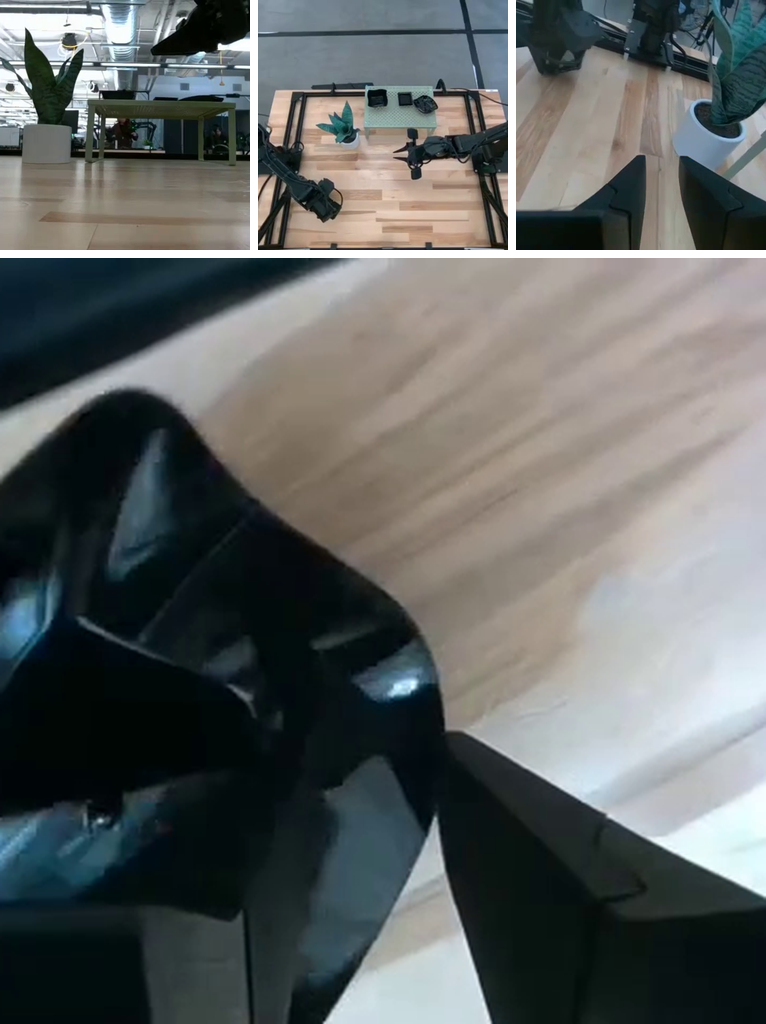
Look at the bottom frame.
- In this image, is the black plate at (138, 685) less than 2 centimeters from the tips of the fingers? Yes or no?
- no
